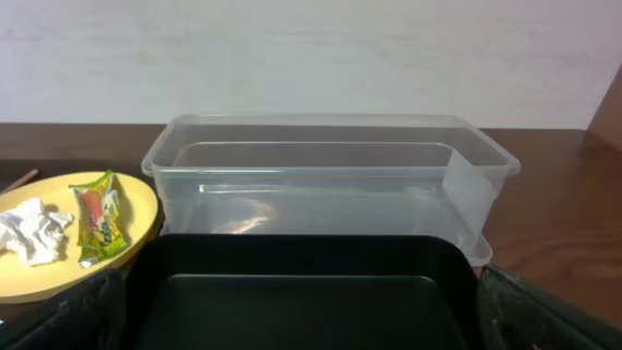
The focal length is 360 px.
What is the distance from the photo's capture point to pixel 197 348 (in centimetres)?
25.5

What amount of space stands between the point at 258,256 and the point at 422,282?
5.71 inches

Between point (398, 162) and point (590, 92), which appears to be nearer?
point (398, 162)

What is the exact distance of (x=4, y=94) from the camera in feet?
1.825

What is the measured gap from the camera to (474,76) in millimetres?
593

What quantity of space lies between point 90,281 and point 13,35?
0.635 meters

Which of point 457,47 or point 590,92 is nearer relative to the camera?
point 457,47

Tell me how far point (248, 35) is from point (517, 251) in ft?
1.489

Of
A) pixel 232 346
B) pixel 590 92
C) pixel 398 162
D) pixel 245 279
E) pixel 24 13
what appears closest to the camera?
pixel 232 346

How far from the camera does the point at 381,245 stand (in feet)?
1.010

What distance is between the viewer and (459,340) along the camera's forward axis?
0.272 meters

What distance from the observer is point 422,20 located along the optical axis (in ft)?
1.781

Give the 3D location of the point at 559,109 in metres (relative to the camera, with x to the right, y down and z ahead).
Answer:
(0.431, -0.114, 0.633)

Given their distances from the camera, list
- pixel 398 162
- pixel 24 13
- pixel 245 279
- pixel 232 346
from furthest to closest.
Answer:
1. pixel 24 13
2. pixel 398 162
3. pixel 245 279
4. pixel 232 346

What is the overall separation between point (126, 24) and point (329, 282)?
18.95 inches

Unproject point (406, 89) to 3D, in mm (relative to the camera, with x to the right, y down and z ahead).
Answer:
(158, -143, 596)

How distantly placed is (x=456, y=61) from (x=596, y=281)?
0.371 meters

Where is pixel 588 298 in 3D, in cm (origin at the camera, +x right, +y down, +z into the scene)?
(24.0, 10.7, 31.9)

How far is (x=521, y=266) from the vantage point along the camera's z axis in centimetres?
34.8

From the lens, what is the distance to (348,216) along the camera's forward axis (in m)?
0.339

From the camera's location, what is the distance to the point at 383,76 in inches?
22.92

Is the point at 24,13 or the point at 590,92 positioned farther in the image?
the point at 590,92

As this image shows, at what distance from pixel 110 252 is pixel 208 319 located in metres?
0.122
